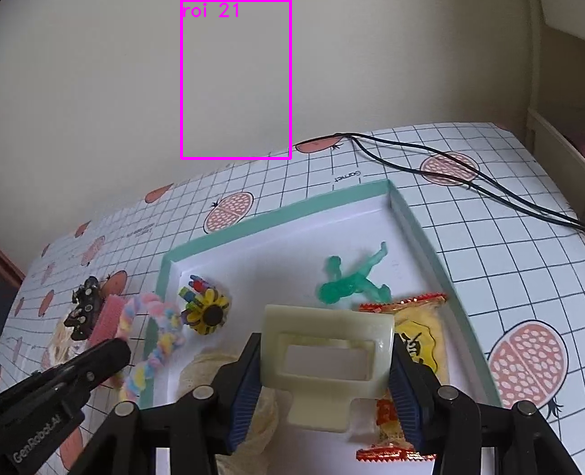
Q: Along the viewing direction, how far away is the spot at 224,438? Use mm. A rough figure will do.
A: The spot at 224,438 sits about 62 mm away.
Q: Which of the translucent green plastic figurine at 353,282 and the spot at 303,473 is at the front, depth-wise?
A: The spot at 303,473 sits closer.
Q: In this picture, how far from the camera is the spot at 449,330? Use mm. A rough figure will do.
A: Maybe 151 mm.
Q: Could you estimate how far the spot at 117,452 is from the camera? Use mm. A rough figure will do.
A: Looks like 46 mm.
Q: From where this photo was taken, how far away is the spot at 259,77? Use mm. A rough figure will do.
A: The depth is 367 mm.
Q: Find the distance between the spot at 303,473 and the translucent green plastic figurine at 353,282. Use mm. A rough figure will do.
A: Roughly 132 mm in a straight line.
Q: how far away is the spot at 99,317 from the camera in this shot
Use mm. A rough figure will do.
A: Around 255 mm.
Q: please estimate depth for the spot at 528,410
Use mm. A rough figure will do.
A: 48 mm.
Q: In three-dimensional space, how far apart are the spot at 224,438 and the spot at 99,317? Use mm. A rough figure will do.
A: 282 mm or so.
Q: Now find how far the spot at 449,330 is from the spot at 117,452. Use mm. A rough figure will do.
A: Roughly 182 mm in a straight line.
